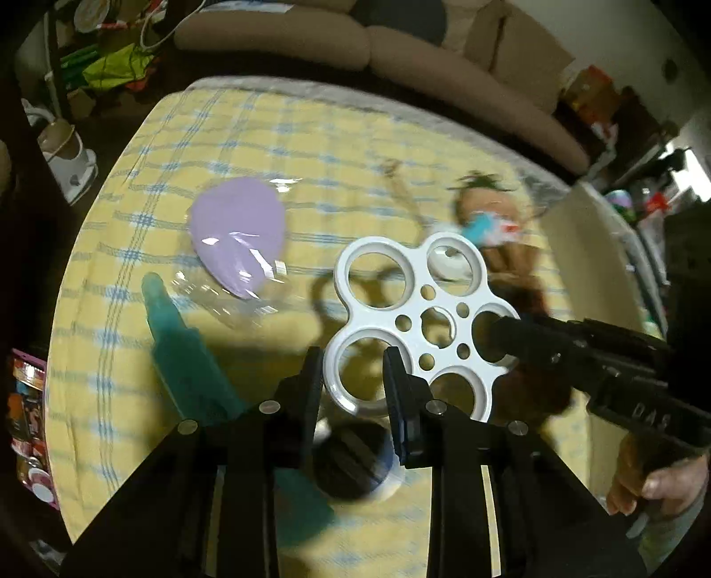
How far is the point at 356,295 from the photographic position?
7.20 inches

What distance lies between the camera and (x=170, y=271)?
0.147 meters

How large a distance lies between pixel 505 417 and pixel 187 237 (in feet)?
0.843

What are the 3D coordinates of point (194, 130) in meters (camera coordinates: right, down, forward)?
(-0.154, -0.153, 0.202)

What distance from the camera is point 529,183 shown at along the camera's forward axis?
15.08 inches

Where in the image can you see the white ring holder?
(422,325)

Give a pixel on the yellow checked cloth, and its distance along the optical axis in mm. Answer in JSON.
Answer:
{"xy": [267, 134], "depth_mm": 225}

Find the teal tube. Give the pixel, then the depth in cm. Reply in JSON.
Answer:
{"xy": [191, 369], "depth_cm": 11.4}

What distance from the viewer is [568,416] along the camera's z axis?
204 millimetres

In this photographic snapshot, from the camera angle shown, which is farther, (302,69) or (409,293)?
(302,69)

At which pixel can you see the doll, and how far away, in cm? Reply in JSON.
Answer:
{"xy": [502, 231], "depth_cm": 22.6}

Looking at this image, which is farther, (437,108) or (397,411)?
(437,108)

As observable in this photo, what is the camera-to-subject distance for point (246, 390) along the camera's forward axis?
13.6cm

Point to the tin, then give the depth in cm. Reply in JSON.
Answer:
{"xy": [356, 463], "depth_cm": 12.7}

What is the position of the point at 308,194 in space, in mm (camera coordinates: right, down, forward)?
(-36, -73, 207)

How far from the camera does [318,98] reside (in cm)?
28.2

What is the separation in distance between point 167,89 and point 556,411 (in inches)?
45.09

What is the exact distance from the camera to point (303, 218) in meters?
0.196

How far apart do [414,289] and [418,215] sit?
0.390 ft

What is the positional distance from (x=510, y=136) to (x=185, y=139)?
1.097 meters

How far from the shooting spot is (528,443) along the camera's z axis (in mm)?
57

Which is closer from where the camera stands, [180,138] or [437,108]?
[180,138]
